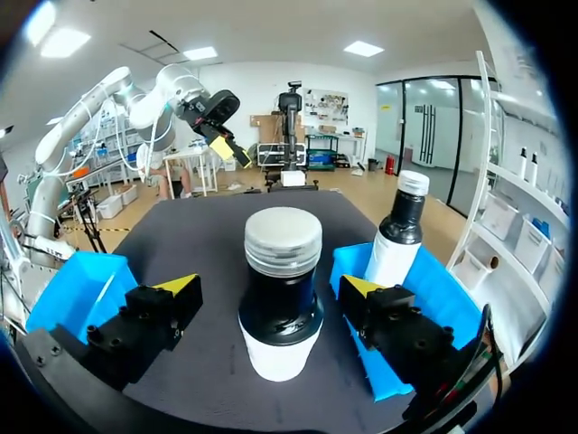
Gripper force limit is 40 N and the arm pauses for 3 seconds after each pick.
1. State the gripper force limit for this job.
The gripper force limit is 40 N.
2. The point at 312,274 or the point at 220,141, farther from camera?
The point at 220,141
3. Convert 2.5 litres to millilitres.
2500 millilitres
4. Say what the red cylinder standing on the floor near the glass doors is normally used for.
Putting out fires
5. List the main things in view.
There are dark bottles with pale caps, blue bins, a dark table, a white robot arm, gripper fingers, white shelves and glass doors.
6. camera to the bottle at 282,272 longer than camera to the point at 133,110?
Nope
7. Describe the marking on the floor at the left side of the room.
There is a strip of yellow and black hazard striping on the floor.
